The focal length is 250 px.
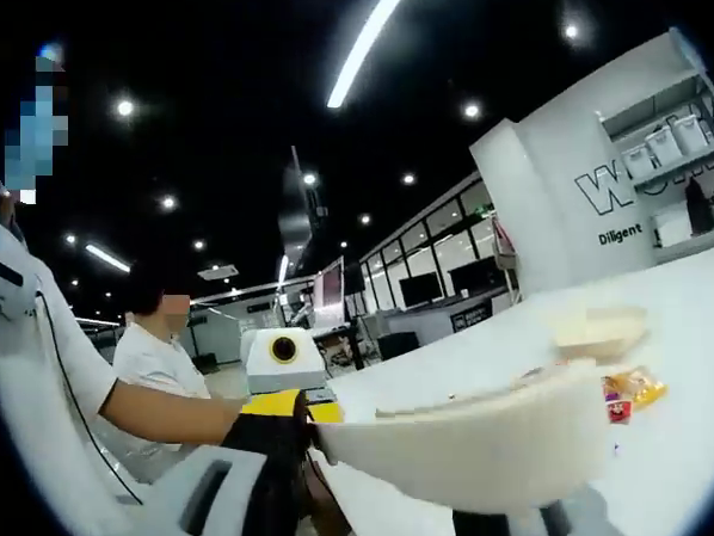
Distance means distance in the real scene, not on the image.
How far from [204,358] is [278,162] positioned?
162.64 inches

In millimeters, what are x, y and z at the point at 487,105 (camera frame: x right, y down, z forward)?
(1572, -2058, 2343)

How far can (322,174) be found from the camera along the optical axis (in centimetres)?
335.0

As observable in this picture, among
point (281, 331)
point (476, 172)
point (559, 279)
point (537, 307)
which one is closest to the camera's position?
point (281, 331)

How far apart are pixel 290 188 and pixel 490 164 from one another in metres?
2.557

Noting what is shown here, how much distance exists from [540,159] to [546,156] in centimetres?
8.7

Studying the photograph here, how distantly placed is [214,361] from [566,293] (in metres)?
5.540

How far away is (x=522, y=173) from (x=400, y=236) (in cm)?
259.2

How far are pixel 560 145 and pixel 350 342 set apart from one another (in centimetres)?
288.8

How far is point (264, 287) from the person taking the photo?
16.000ft

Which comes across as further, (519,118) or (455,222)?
(455,222)

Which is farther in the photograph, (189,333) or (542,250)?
(189,333)

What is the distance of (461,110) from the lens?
2517mm

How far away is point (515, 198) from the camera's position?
2298mm

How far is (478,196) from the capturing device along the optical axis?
3.425 meters

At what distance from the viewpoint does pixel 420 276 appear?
3019 millimetres

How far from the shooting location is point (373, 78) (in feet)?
6.579

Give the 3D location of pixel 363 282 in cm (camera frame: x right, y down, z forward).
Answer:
(7.8, 17.0, 297.4)

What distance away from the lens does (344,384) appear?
562mm

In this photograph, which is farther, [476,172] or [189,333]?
[189,333]

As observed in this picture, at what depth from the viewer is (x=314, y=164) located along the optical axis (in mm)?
3100

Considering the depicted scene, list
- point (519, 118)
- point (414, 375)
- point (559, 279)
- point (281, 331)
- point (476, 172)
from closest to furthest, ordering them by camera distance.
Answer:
1. point (281, 331)
2. point (414, 375)
3. point (559, 279)
4. point (519, 118)
5. point (476, 172)

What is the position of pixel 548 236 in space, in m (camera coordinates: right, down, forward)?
(1.926, -0.348, 2.003)
